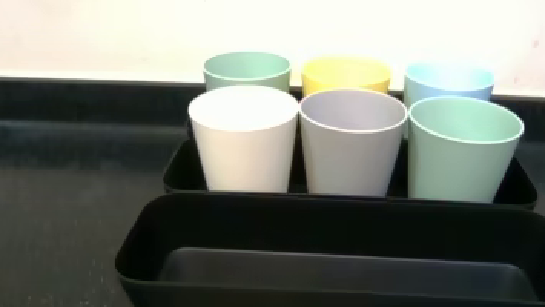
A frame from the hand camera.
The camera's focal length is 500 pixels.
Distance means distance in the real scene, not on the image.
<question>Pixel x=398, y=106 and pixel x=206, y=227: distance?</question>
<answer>around 15.5cm</answer>
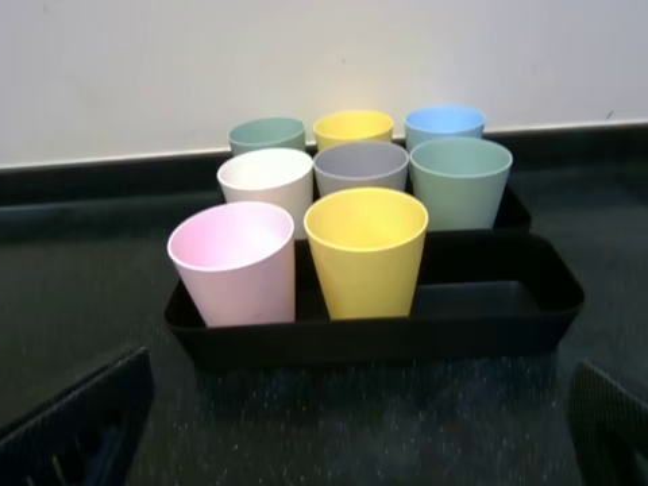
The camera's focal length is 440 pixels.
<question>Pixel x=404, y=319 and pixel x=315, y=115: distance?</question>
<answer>around 28.3cm</answer>
